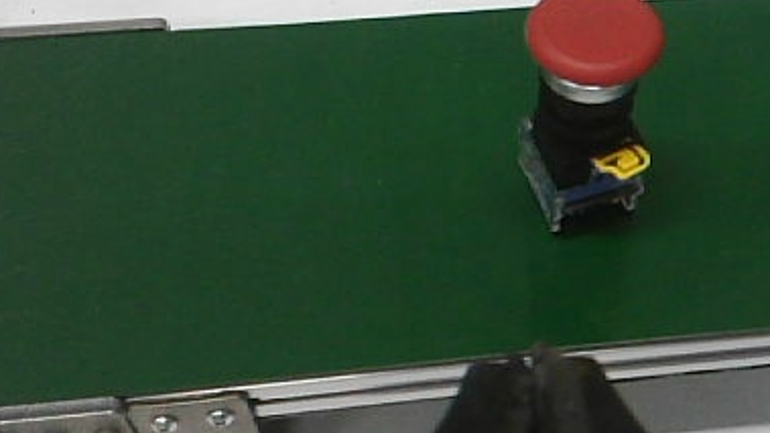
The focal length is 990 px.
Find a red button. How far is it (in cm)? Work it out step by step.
Position in the image: (594, 33)
Endpoints: (527, 35), (663, 35)
Size in the image = 663 - 527 = 136 px
True size ~ 3.7 cm
Distance from the camera = focal length * true size / size in the image = 990 * 3.7 / 136 = 26.9 cm
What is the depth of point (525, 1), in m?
0.49
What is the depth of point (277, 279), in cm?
30.9
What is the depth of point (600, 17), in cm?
27.0
